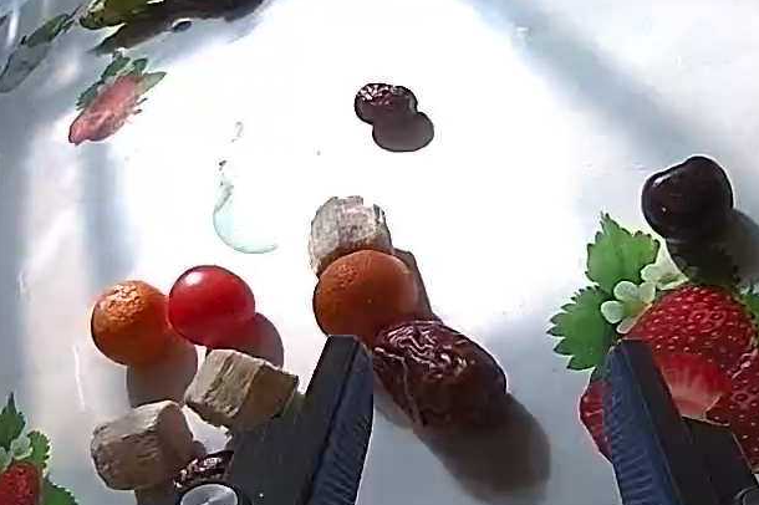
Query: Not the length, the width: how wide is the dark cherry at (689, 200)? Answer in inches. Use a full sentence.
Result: The estimated width of the dark cherry at (689, 200) is 1.1 inches.
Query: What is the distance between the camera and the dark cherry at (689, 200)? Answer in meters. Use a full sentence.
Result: The camera sees the dark cherry at (689, 200) at a depth of 0.212 meters.
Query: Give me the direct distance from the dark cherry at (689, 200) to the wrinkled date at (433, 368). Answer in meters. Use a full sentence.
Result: The distance of the dark cherry at (689, 200) from the wrinkled date at (433, 368) is about 0.086 meters.
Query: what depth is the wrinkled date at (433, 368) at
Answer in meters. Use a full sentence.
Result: The camera is separated from the wrinkled date at (433, 368) by 0.198 meters.
